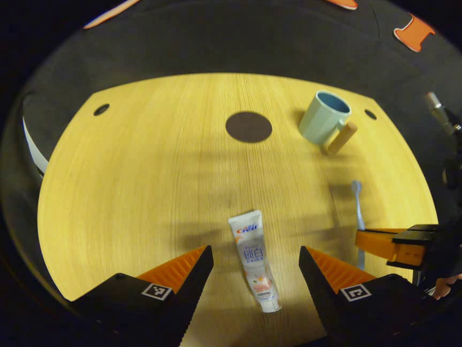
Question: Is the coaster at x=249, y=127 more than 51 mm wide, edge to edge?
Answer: yes

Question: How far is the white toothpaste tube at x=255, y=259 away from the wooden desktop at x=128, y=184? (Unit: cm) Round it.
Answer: 25 cm

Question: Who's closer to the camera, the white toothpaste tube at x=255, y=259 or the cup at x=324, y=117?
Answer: the white toothpaste tube

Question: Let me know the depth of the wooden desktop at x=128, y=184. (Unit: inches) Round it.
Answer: 9 in

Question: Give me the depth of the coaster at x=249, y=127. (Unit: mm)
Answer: 345 mm

